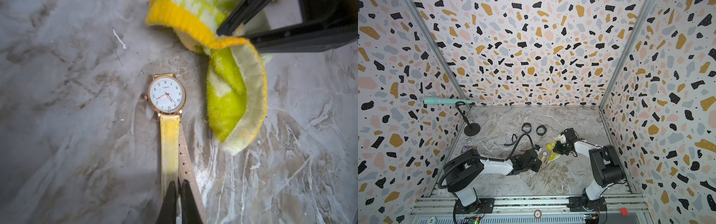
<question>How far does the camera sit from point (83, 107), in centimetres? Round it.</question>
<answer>Looks like 9 centimeters.</answer>
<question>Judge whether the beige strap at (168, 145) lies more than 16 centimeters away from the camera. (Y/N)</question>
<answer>N</answer>
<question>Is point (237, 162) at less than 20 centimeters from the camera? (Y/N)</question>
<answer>Y</answer>
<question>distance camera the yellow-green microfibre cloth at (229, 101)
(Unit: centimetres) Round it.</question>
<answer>The depth is 10 centimeters.</answer>
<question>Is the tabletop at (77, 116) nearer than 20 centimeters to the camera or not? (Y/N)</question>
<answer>Y</answer>
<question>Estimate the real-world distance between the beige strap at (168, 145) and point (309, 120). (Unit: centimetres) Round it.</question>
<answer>Straight line: 20 centimeters.</answer>
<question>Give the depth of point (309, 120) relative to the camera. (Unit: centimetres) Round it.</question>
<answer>17 centimeters.</answer>
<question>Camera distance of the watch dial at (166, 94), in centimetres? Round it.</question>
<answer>Depth: 10 centimeters.</answer>
